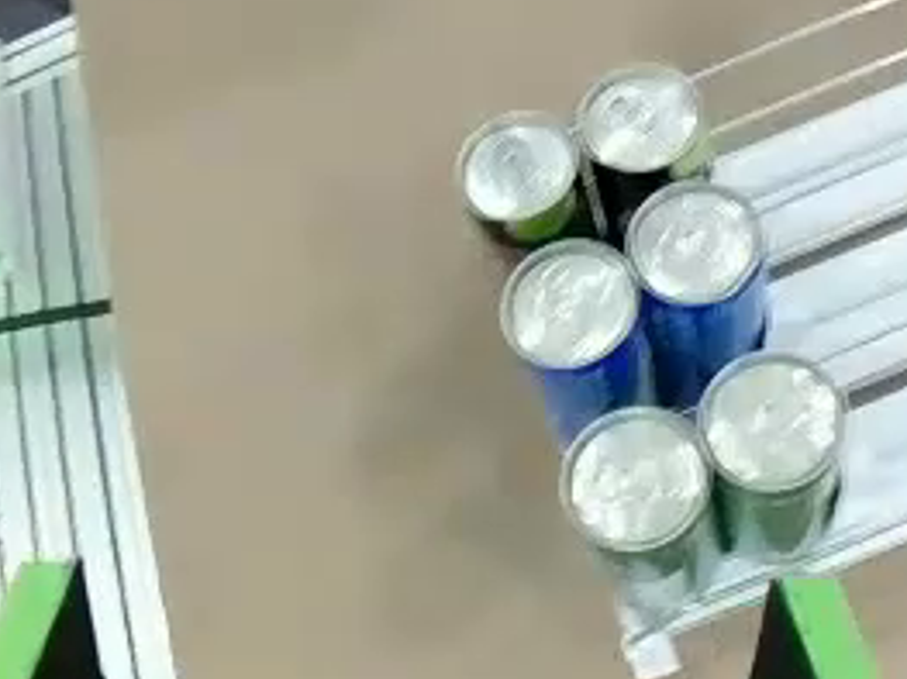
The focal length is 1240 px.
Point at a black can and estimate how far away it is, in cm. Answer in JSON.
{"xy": [639, 118], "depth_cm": 51.1}
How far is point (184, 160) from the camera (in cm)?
73.5
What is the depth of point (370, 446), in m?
0.619
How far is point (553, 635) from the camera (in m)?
0.551
